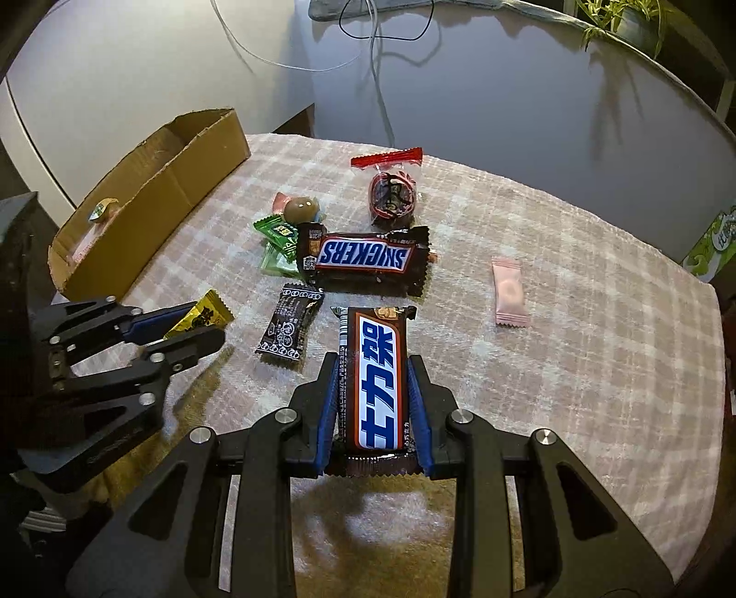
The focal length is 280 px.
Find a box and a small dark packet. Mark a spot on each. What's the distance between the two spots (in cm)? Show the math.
Box: at (167, 175), depth ≈ 19.6 cm
Small dark packet: at (282, 341), depth ≈ 15.9 cm
Offset in the image plane ≈ 19.2 cm
Depth offset = 19.6 - 15.9 = 3.7 cm
Straight-line distance = √(offset in the image plane² + depth offset²) = √(19.2² + 3.7²) = 19.6 cm
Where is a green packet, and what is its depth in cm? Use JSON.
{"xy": [274, 227], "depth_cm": 20.0}
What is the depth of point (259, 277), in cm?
19.7
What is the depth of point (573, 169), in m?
0.49
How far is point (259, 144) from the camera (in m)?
0.30
